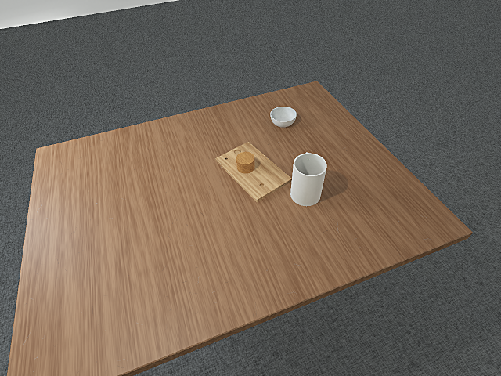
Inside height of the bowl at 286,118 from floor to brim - 32 mm
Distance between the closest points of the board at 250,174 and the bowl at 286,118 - 112 mm
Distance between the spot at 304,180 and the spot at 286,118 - 372 mm
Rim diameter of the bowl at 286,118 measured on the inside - 79 mm
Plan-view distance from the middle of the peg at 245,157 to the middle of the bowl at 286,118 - 243 mm
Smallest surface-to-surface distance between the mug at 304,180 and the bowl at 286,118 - 196 mm
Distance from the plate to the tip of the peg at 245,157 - 35 mm
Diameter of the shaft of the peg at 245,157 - 50 mm
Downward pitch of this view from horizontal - 49°
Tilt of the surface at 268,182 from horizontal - 0°
